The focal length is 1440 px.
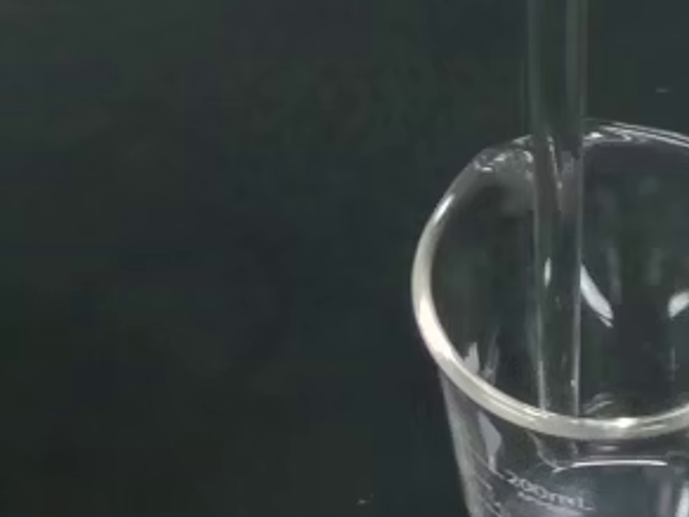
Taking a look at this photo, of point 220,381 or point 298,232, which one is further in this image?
point 298,232

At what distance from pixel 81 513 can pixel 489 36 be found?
7.22 inches

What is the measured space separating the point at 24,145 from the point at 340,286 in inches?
4.60

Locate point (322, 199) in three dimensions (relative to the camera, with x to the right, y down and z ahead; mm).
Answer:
(-6, -16, 397)

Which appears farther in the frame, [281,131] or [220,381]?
[281,131]

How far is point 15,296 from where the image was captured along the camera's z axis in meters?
0.394

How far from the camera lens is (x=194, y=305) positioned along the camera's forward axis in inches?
15.00

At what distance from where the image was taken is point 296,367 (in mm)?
363

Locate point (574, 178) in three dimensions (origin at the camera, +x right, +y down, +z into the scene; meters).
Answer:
(0.044, -0.015, 0.275)

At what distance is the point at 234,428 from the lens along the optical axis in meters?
0.355

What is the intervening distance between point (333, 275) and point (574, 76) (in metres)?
0.094

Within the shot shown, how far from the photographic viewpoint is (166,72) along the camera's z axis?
0.443m

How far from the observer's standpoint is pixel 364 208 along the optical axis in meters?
0.393

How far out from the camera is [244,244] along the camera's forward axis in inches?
15.42

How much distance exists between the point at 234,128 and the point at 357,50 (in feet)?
0.150

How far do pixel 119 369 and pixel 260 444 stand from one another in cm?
4.6

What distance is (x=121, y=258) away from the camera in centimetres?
39.6

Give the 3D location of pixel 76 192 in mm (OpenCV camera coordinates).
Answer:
(-77, -19, 416)

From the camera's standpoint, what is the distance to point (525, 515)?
0.260 metres

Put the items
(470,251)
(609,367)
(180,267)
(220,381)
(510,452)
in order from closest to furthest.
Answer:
(510,452) < (470,251) < (609,367) < (220,381) < (180,267)

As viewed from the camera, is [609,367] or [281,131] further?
[281,131]

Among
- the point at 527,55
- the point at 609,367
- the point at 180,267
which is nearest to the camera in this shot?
the point at 609,367

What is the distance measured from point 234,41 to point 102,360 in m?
0.121
